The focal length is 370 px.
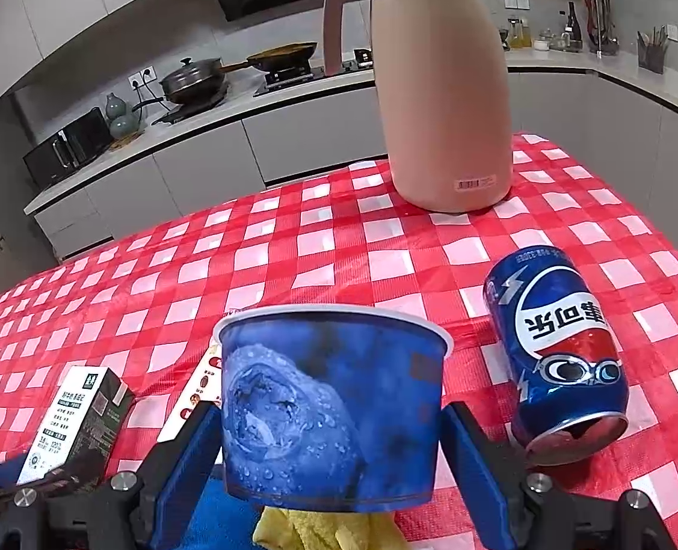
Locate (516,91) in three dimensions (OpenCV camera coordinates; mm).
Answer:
(792, -842, 1373)

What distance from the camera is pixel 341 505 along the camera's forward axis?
8.4cm

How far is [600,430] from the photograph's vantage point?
4.89 inches

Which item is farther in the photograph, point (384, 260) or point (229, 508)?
point (384, 260)

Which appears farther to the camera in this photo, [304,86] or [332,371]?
[304,86]

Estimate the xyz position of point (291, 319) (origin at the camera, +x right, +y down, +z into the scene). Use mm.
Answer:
(-13, 12, 100)

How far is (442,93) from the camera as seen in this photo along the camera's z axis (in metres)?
0.266

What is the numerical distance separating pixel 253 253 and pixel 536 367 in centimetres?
27.9

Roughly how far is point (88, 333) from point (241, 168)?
4.383ft

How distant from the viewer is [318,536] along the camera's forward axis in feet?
0.400

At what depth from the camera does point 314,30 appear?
1.635 m

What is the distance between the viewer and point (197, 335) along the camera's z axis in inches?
11.21

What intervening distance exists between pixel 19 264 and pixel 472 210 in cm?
223.3

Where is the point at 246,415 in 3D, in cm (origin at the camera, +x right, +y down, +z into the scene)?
(-2.6, 3.9, 9.6)

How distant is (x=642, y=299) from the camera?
0.210 metres

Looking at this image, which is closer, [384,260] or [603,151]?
[384,260]

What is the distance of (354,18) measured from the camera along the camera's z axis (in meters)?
1.608

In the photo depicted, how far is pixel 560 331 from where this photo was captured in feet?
0.478

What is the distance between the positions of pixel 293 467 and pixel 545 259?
16.5cm

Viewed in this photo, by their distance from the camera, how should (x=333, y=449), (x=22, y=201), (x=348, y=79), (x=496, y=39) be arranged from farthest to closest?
(x=22, y=201), (x=348, y=79), (x=496, y=39), (x=333, y=449)

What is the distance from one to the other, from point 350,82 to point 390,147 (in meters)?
1.205

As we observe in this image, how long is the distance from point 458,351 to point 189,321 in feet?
0.731

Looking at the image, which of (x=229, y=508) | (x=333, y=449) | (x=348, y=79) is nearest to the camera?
(x=333, y=449)
